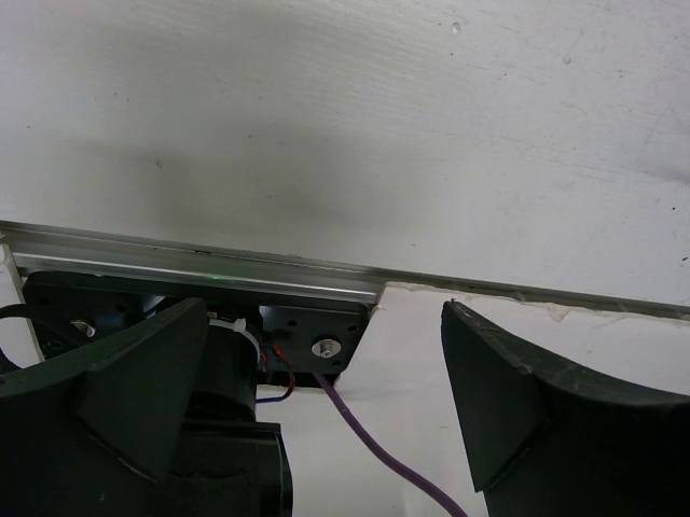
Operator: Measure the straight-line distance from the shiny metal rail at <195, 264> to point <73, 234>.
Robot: It comes to 6.2 cm.
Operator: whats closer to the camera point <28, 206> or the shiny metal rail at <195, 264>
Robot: Point <28, 206>.
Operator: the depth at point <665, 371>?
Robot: It's 37.7 cm away.
